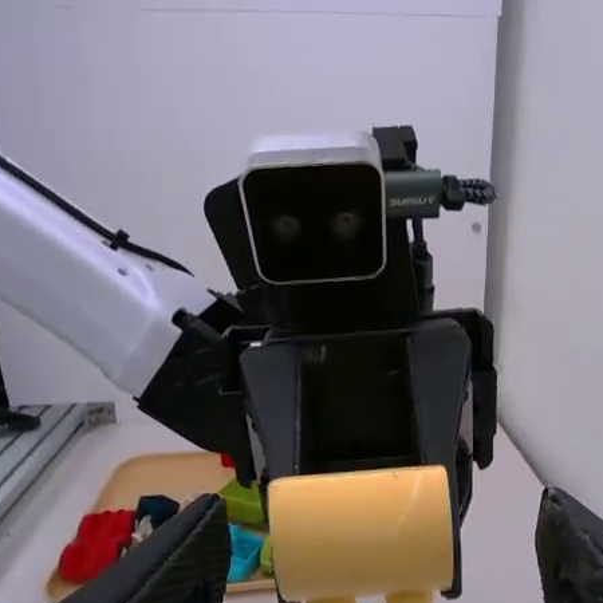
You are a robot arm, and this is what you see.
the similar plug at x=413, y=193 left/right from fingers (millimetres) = right 10
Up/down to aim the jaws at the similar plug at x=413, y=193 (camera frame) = up
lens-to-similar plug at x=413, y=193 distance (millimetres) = 169
